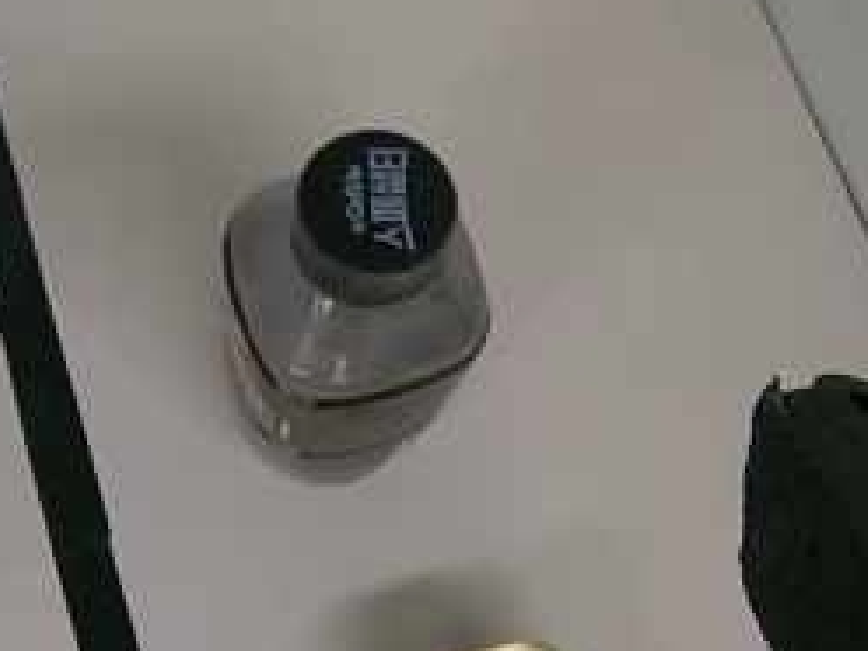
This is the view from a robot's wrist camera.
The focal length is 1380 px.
The picture puts the cap at (x=379, y=201) at a depth of 32.6 centimeters.
To fit around the cap at (x=379, y=201), the fingers should spread 3.7 centimeters.
